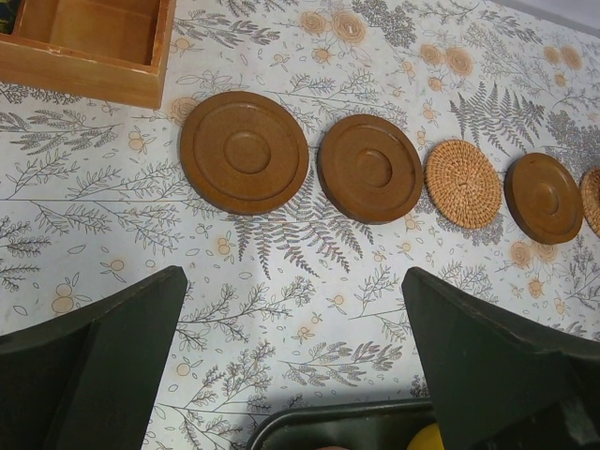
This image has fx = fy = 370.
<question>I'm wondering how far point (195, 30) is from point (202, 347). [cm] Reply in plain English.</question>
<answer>The direct distance between point (202, 347) and point (195, 30) works out to 27.7 centimeters.</answer>
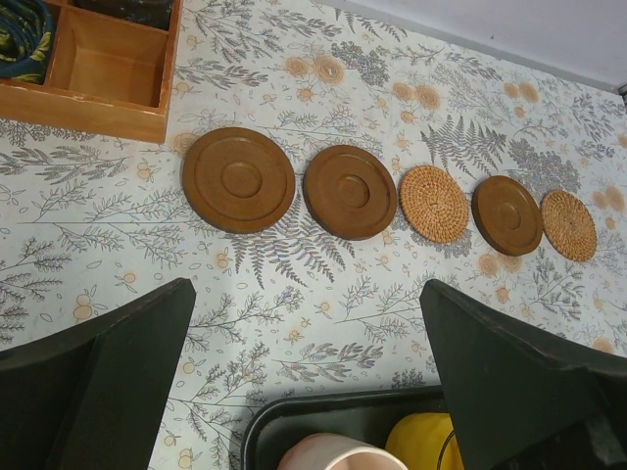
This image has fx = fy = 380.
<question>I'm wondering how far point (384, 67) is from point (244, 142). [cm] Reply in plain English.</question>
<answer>The direct distance between point (244, 142) and point (384, 67) works out to 24.2 centimeters.</answer>
